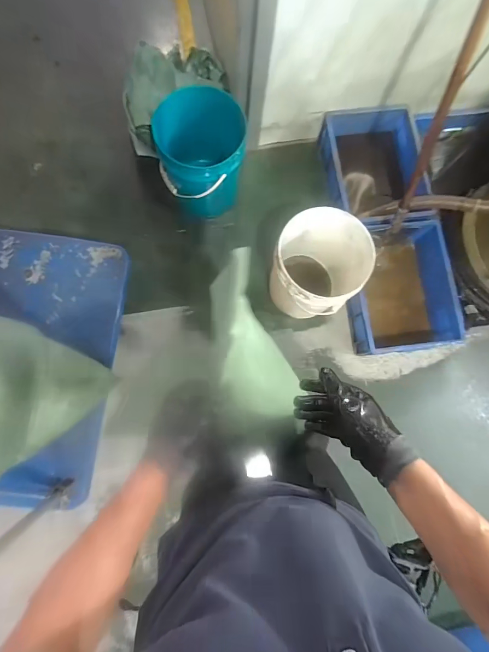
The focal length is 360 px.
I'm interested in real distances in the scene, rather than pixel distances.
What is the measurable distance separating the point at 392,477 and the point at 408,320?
4.019 feet

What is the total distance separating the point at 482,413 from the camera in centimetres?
140.2

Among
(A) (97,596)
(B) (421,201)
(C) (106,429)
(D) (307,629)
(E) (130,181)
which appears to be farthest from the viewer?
(E) (130,181)

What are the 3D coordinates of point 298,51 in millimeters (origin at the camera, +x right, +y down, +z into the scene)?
(174, -886, 1150)

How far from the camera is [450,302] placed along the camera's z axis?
4.279 ft

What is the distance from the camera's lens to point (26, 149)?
1.520 m

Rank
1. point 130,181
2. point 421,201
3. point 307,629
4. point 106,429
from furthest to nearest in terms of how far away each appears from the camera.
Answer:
1. point 130,181
2. point 421,201
3. point 106,429
4. point 307,629

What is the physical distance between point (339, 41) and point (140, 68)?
0.739 metres

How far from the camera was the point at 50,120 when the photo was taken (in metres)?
1.603

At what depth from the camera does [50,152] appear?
1.573 m

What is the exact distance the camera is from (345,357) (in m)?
1.401

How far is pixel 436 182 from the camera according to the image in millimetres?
1963

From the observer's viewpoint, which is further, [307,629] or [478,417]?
[478,417]

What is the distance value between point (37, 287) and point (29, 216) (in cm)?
44.6

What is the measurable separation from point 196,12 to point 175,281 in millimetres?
1309

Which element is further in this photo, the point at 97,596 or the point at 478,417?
the point at 478,417

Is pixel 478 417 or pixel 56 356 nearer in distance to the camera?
pixel 56 356

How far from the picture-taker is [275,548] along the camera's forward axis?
0.352m

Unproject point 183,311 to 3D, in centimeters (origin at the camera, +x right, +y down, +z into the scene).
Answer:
(-23.4, -5.6, 136.6)

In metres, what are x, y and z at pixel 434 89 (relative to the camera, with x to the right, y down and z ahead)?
(0.727, -0.907, 1.365)

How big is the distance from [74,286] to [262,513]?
107.2 centimetres

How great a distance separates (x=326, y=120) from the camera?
4.483 ft

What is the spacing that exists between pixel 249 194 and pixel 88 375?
3.405 feet
